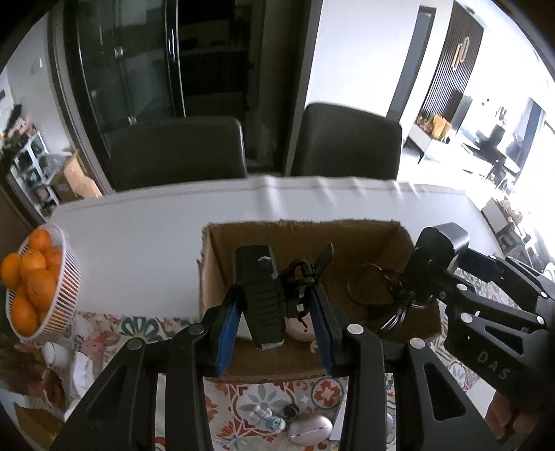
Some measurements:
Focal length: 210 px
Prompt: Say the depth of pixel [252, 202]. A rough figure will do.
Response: About 44cm

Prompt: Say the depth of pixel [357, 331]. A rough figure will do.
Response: About 8cm

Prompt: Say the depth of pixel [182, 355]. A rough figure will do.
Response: About 6cm

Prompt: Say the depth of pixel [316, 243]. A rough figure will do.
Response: About 25cm

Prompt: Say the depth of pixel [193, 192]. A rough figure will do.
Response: About 44cm

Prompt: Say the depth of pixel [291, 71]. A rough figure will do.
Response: About 101cm

